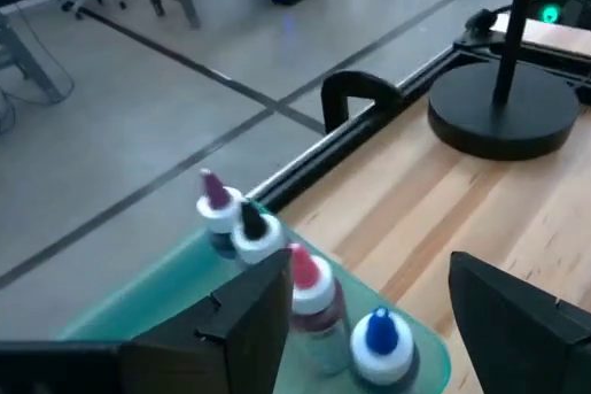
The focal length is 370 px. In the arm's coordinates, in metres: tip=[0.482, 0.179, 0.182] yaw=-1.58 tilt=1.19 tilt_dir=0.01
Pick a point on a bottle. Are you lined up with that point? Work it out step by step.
Bottle: pixel (320, 322)
Going straight down, the gripper lands at: (381, 369)
Offset right in the picture ≈ -0.029 m
Offset up in the picture ≈ 0.033 m
Picture right, in the arm's axes = (cos(yaw), sin(yaw)) = (cos(-1.58), sin(-1.58)) = (-0.009, -1.000)
Picture up, in the arm's axes = (-sin(yaw), cos(yaw)) = (1.000, -0.009)
Move = offset right × picture right + offset up × picture up = -0.029 × (-0.009, -1.000) + 0.033 × (1.000, -0.009) = (0.033, 0.029) m
Goal = tip + move = (0.482, 0.179) + (0.033, 0.029) = (0.515, 0.208) m
Distance to move = √(0.033² + 0.029²) = 0.044 m
Lined up (within 0.02 m)? 0.044 ≥ 0.02, so no
